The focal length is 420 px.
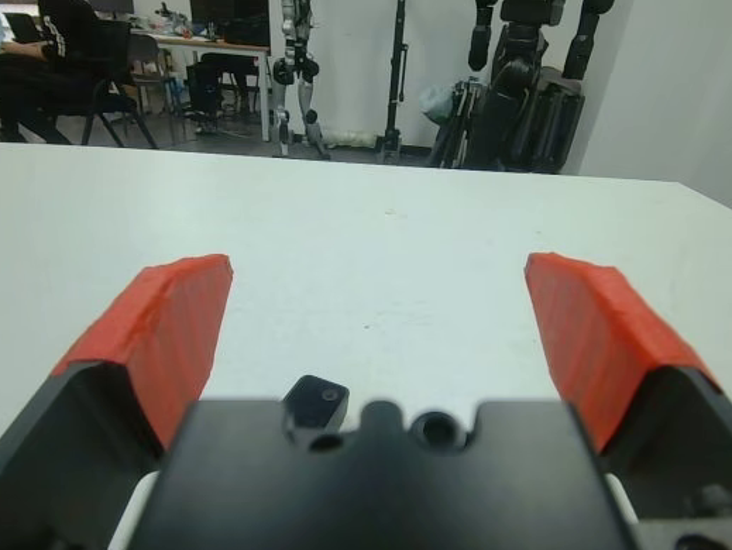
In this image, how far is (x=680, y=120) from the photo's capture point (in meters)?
2.474

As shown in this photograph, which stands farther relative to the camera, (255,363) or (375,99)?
(375,99)

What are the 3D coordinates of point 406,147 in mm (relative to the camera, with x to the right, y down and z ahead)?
(333, -1029, 3478)

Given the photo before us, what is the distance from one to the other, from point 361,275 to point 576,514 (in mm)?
298

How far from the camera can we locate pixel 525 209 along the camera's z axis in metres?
0.510

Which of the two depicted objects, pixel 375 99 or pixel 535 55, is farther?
pixel 375 99

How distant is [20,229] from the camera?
1.234ft

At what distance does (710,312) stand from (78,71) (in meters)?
2.929

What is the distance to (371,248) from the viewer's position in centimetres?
38.7

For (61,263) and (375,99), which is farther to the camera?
(375,99)

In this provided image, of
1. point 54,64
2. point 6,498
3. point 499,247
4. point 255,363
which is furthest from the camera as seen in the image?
point 54,64

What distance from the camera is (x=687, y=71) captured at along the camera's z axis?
93.08 inches

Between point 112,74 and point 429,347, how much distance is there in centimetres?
286.3

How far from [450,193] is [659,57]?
2.609 metres

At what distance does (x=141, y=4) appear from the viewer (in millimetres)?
3595

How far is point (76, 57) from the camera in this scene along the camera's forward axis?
2307mm

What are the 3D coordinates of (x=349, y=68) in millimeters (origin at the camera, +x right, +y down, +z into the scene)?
(-124, -1537, 3253)

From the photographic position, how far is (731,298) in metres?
0.353

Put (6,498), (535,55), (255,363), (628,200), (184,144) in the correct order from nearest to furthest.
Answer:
1. (6,498)
2. (255,363)
3. (628,200)
4. (535,55)
5. (184,144)

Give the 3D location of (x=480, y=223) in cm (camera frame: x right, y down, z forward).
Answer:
(12.5, -5.6, 46.1)

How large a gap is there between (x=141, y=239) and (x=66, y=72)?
2591mm

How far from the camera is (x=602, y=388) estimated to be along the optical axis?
0.083m

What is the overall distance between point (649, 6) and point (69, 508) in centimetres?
305.8
